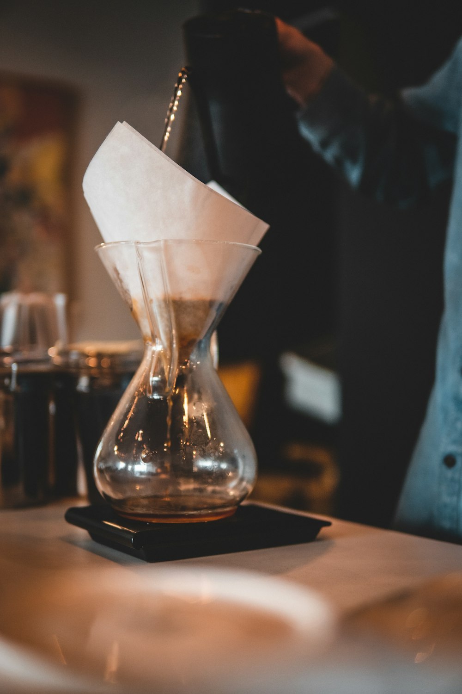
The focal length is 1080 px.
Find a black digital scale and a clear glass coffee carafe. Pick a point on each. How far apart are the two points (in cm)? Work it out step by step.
Black digital scale: pixel (195, 534), depth ≈ 83.1 cm
Clear glass coffee carafe: pixel (177, 387), depth ≈ 85.5 cm
Difference in the image plane ≈ 11.4 cm
Depth difference = 85.5 - 83.1 = 2.4 cm
Distance = √(difference in the image plane² + depth difference²) = √(11.4² + 2.4²) = 11.6 cm
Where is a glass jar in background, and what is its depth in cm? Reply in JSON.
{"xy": [100, 393], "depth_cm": 106.3}
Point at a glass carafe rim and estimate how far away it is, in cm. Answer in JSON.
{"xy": [177, 241], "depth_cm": 82.4}
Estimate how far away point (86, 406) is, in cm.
106.4
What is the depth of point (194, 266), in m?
0.83
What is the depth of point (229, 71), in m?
1.07
